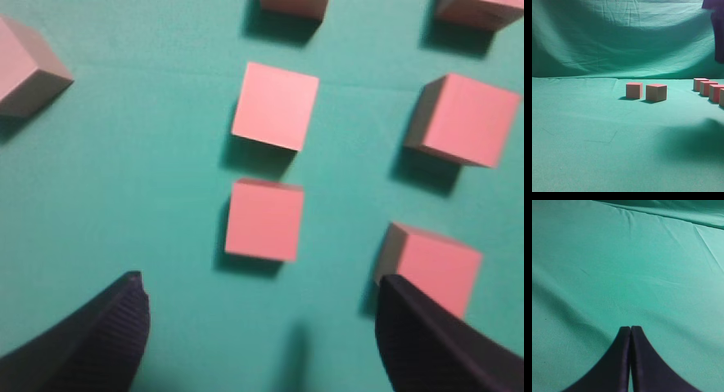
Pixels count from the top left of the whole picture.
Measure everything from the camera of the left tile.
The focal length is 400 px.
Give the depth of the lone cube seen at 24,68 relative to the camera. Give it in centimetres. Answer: 16.8 centimetres
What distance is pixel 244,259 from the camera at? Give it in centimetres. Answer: 19.8 centimetres
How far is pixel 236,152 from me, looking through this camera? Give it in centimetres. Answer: 19.4 centimetres
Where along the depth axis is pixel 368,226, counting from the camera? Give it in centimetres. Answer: 19.2 centimetres
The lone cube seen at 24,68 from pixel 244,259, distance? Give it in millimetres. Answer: 127 millimetres
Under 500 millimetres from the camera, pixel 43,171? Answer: Yes
